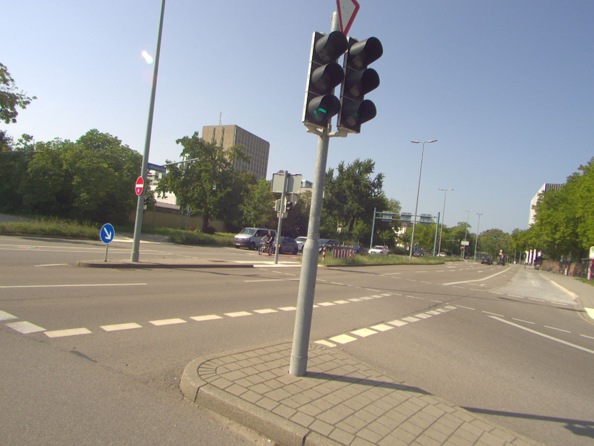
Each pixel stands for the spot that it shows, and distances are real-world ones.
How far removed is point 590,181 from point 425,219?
22828mm

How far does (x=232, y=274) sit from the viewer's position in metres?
12.2

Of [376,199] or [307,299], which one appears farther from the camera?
[376,199]

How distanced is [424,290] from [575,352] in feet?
21.4

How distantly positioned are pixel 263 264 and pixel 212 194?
25.9 metres

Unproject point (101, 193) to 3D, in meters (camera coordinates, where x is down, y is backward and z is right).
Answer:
(-2.17, -27.88, -15.13)

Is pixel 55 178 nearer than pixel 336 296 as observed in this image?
No

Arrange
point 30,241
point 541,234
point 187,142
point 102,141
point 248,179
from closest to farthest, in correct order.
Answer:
point 30,241, point 102,141, point 187,142, point 248,179, point 541,234

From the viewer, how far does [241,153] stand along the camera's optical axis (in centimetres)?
4618

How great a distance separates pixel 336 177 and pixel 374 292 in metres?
67.0

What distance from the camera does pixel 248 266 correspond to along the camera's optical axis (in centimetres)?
1515

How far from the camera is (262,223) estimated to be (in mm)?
59035

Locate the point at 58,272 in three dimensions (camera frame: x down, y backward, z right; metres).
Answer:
(1.17, -8.78, -5.86)

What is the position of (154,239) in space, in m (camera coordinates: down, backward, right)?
(1.28, -29.62, -11.69)

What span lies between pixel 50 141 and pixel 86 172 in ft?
15.6

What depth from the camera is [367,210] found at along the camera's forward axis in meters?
79.0

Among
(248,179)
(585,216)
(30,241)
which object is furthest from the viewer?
(585,216)

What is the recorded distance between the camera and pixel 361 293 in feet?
35.9

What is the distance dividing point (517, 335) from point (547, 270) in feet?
283

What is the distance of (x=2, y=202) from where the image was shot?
33.6 meters

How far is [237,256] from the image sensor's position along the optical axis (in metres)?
22.3

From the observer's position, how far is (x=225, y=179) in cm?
4188

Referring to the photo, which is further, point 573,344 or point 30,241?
point 30,241
